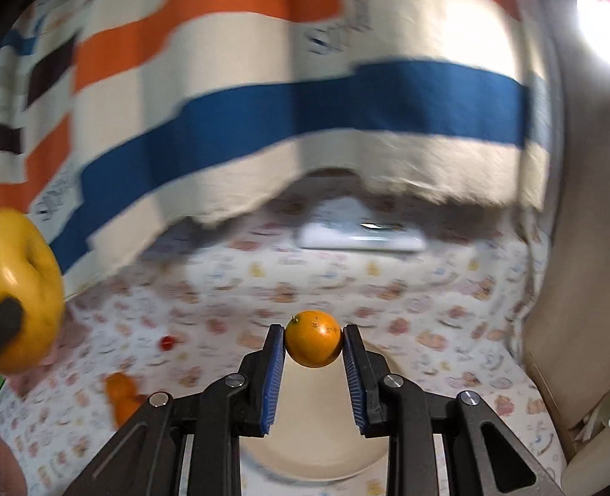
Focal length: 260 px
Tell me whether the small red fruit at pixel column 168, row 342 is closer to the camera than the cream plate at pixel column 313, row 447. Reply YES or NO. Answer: NO.
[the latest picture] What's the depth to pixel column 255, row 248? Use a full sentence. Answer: The distance between the lens and pixel column 255, row 248 is 30.1 cm.
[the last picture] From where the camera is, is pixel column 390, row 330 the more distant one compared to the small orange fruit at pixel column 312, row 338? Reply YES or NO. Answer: YES.
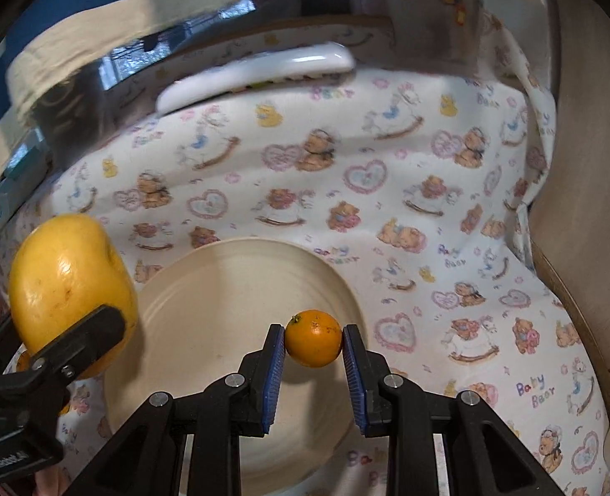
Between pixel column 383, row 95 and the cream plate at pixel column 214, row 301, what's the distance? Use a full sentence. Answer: As the crow flies, pixel column 383, row 95 to the cream plate at pixel column 214, row 301 is 19.7 cm.
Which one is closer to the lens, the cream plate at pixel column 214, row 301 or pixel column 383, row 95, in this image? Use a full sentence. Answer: Out of the cream plate at pixel column 214, row 301 and pixel column 383, row 95, closest to the camera is pixel column 383, row 95.
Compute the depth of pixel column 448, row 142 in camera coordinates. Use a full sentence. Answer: The distance from the camera to pixel column 448, row 142 comes out to 17.0 cm.
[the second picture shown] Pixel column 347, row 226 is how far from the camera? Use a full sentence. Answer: From where the picture was taken, pixel column 347, row 226 is about 23.3 cm away.
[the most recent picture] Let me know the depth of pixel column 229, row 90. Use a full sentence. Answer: The distance from the camera to pixel column 229, row 90 is 14.0 cm.
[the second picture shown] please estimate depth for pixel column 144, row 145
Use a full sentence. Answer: The distance between the lens and pixel column 144, row 145 is 15.0 cm.
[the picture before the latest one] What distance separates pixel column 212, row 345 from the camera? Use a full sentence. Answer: The distance from the camera to pixel column 212, row 345 is 35.0 cm.
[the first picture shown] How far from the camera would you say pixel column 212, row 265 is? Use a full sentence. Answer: The scene depth at pixel column 212, row 265 is 29.8 cm.
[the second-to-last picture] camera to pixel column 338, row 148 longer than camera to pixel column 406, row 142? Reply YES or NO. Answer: YES.
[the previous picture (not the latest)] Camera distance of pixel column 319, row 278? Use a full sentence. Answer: From where the picture was taken, pixel column 319, row 278 is about 28.7 cm away.
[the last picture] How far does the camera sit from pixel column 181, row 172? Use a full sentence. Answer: The image puts pixel column 181, row 172 at a depth of 17.0 cm.
